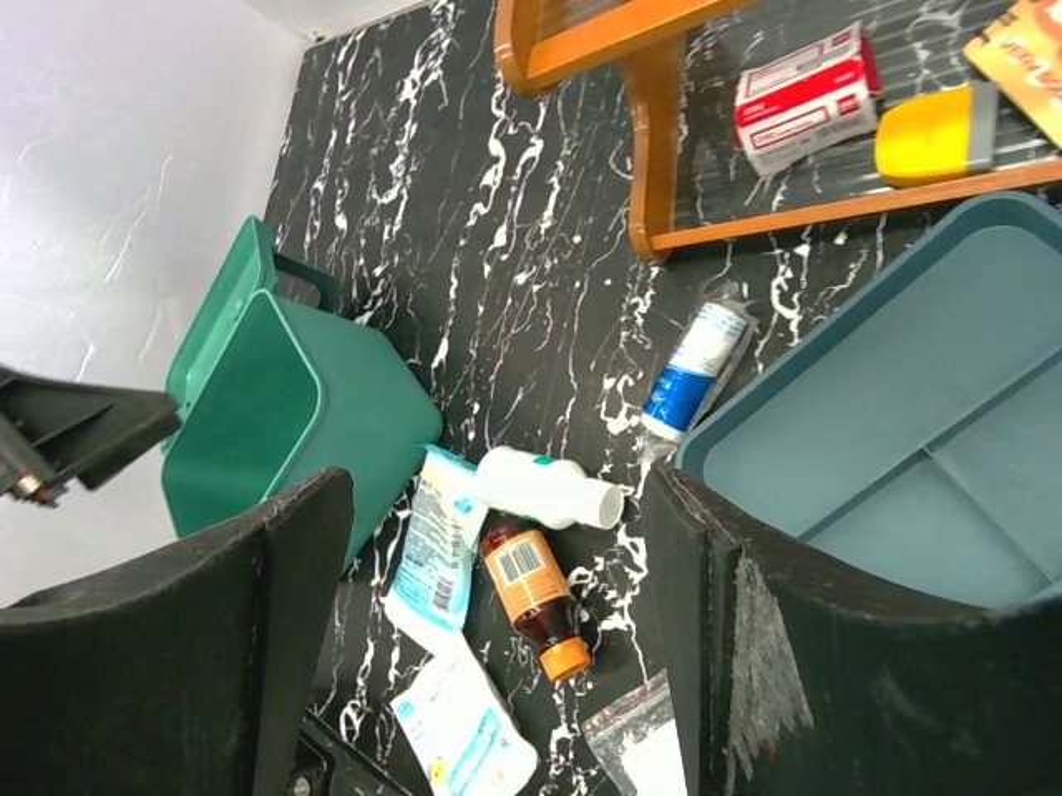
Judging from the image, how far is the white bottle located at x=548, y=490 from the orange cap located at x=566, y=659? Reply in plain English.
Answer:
approx 10.3 centimetres
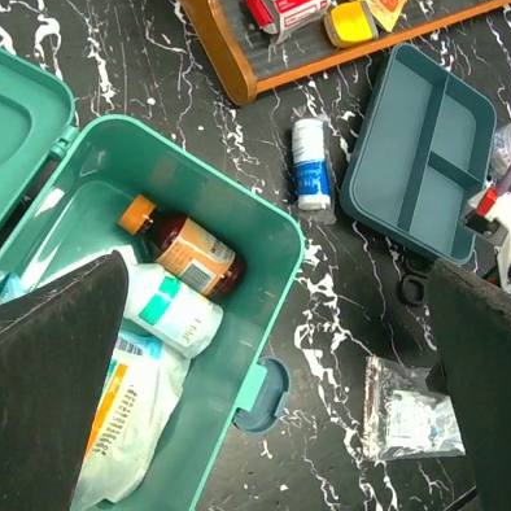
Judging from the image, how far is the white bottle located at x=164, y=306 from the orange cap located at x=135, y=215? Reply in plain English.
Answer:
approx 7.1 centimetres
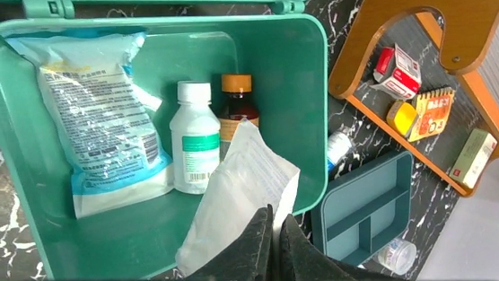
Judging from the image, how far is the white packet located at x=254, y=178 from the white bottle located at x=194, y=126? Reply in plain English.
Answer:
approx 16.0 centimetres
